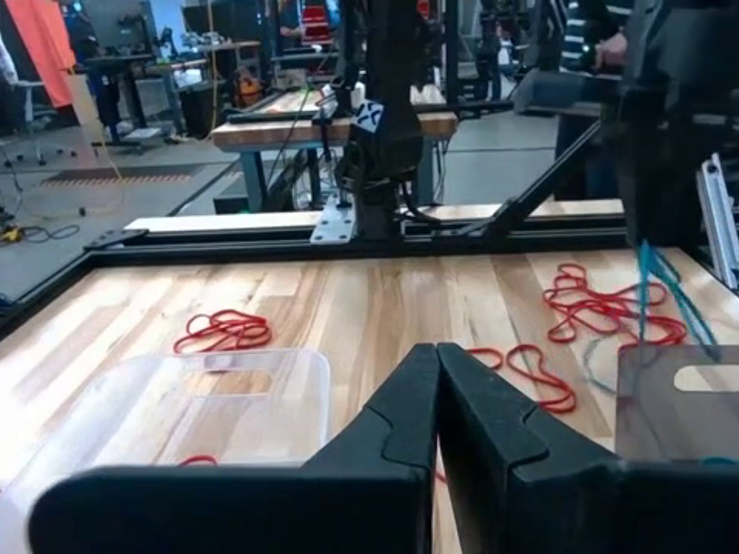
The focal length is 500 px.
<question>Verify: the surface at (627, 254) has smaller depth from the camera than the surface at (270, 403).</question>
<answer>no</answer>
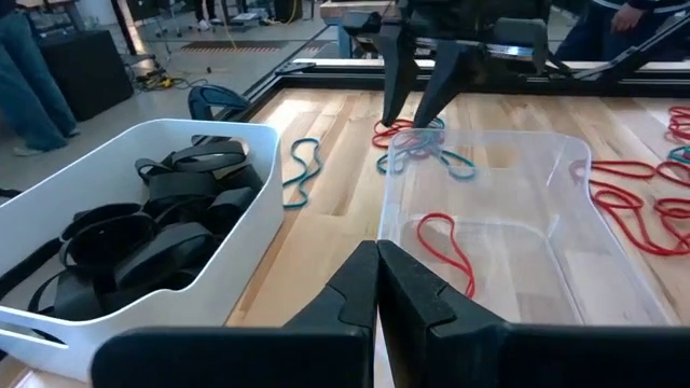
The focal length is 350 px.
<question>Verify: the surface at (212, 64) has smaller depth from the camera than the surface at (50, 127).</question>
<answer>no</answer>
